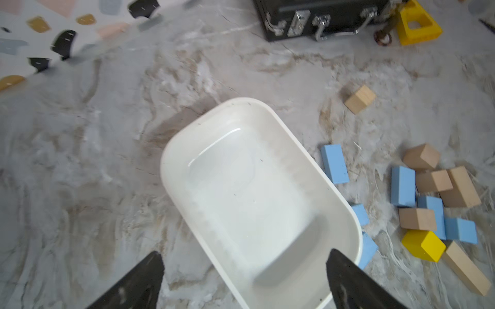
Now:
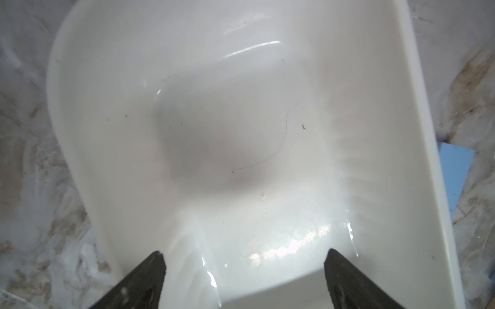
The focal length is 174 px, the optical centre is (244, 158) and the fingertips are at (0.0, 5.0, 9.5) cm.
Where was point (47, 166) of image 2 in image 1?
[130, 230]
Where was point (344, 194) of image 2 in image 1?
[294, 185]
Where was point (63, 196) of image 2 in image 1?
[141, 245]
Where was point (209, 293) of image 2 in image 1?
[244, 274]
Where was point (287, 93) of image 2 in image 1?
[249, 148]
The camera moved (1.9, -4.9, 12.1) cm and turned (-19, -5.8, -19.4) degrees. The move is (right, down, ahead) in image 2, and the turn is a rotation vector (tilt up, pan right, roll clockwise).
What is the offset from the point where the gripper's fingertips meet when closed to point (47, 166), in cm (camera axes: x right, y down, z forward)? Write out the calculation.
Match in image 1: (130, 230)
Lens distortion: small
Without the rotation = (130, 230) rotated by (19, 5.8, 19.4) degrees = (151, 133)
Disparity in x = 151 - 47 = 104 px
Pixels from centre = 151 - 244 = -93 px
Depth = (focal length * move right - pixels from centre * move ahead) / disparity = (174 * 1.9 - (-93) * 12.1) / 104 = (330.6 - (-1125.3)) / 104 = 1455.9 / 104 = 14.0 cm
Right of the camera = (x - centre x) * depth / focal length = (47 - 244) * 14.0 / 174 = -15.9 cm
Down from the camera = (y - centre y) * depth / focal length = (166 - 158) * 14.0 / 174 = 0.6 cm
From the fingertips = (right, down, depth) - fingertips = (-15.9, 0.6, 14.0) - (0.0, 5.0, 9.5) = (-15.9, -4.4, 4.5) cm
Between the fingers? no
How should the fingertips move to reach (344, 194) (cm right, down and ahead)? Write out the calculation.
Match in image 1: (294, 185)
Lens distortion: small
Without the rotation = (294, 185) rotated by (19, 5.8, 19.4) degrees = (310, 146)
Disparity in y = 146 - 194 = -48 px
Pixels from centre = 146 - 158 = -12 px
Depth = (focal length * move down - pixels from centre * move ahead) / disparity = (174 * (-4.9) - (-12) * 12.1) / (-48) = (-852.6 - (-145.2)) / (-48) = -707.4 / (-48) = 14.7 cm
Right of the camera ~ 8.4 cm
Down from the camera ~ 2.9 cm
From the fingertips = (right, down, depth) - fingertips = (8.4, 2.9, 14.7) - (0.0, 5.0, 9.5) = (8.4, -2.1, 5.2) cm
Between the fingers? no
